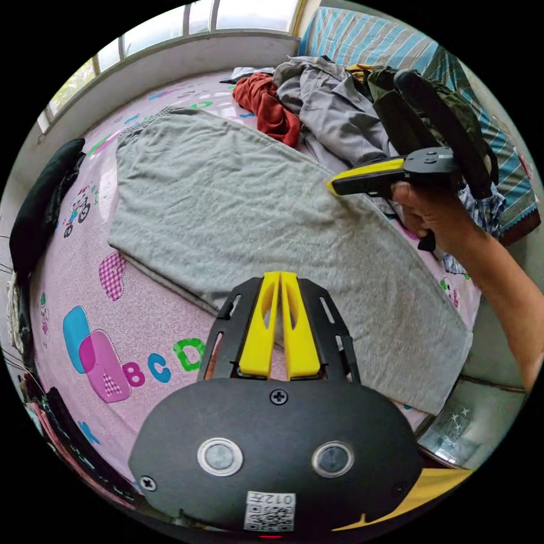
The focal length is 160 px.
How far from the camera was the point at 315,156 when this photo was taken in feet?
1.09

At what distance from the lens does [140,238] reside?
216mm

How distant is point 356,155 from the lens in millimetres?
280

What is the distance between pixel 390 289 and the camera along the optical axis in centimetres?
27.0

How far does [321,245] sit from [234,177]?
0.22 metres

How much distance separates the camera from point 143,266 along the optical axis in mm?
211

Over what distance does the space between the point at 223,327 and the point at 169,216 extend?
0.27m

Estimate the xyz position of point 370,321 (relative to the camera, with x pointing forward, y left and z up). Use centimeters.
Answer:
(24.9, -17.4, -7.8)

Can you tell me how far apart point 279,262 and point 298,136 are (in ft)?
1.18

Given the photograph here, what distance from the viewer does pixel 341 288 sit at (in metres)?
0.25

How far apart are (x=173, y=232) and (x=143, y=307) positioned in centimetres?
14.0

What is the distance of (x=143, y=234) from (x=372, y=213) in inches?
18.00

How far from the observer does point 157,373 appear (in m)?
0.19

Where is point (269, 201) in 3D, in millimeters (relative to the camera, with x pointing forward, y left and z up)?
(275, 8, 141)

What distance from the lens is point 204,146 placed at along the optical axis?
28.9cm

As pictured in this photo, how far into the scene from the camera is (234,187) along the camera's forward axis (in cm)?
27.4

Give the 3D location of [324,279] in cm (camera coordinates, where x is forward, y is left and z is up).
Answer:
(24.7, -8.1, -0.3)

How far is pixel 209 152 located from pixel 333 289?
15.64 inches
